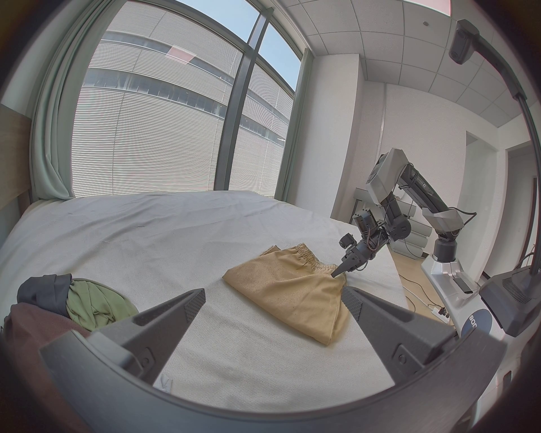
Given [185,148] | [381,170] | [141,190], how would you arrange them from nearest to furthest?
1. [381,170]
2. [141,190]
3. [185,148]

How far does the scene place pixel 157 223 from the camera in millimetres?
474

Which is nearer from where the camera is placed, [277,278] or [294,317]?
[294,317]

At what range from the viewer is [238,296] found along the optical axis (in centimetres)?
27.4

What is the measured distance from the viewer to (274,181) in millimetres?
2189

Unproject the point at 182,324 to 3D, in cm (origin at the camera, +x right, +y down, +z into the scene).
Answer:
(-4.9, 6.1, 6.3)

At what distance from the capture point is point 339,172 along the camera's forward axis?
1.859 meters

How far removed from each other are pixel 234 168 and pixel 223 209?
879mm

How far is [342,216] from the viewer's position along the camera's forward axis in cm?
249.5

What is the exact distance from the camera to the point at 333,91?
1636 millimetres

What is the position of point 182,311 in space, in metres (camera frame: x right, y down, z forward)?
(-0.049, 0.053, 0.066)

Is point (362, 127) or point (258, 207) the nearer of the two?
point (258, 207)

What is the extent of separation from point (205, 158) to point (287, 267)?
134.3 centimetres

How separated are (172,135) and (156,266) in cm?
116.0

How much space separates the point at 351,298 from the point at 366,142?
2.935 metres

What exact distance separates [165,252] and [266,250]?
294 mm

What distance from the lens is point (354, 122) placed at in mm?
1729

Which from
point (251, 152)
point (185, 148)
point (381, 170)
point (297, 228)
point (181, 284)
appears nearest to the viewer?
point (181, 284)

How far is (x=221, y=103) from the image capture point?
1.196m

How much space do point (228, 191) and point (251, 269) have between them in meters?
1.221

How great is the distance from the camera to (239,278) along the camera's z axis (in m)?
0.290

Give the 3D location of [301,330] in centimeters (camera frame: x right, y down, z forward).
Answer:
(5.4, 19.8, 21.2)

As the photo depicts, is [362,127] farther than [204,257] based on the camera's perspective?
Yes
